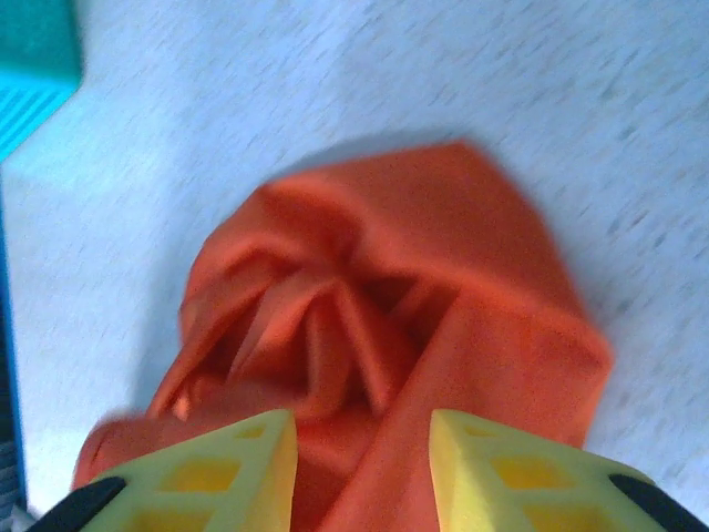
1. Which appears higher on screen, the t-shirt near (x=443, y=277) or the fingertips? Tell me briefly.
In the frame, the t-shirt near (x=443, y=277) appears higher than the fingertips.
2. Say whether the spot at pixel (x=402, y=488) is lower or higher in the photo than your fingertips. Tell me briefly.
In the photo, the spot at pixel (x=402, y=488) appears lower than the fingertips.
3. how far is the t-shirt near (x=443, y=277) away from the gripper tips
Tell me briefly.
About 0.092 meters from the t-shirt near (x=443, y=277).
